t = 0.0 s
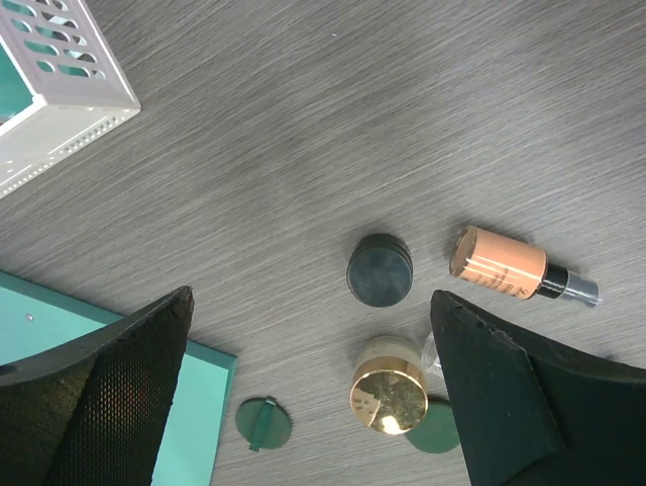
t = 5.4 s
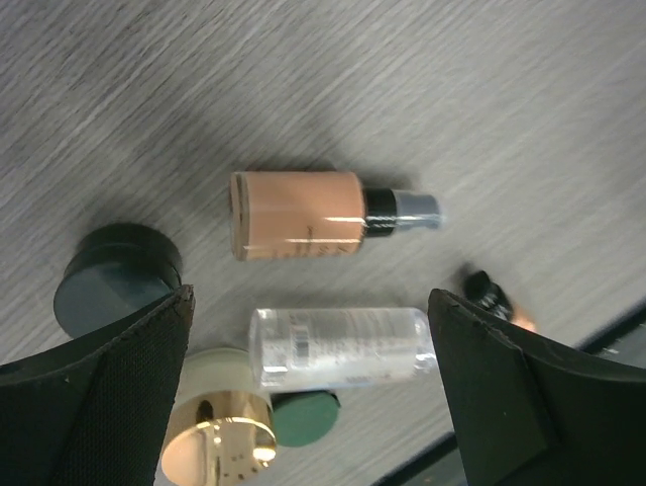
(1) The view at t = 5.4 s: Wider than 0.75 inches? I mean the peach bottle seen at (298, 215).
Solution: yes
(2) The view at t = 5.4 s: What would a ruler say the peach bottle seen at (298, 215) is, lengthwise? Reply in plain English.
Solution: Around 3.7 inches long.
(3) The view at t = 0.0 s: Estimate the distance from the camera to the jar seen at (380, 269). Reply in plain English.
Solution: Maybe 10.6 inches.
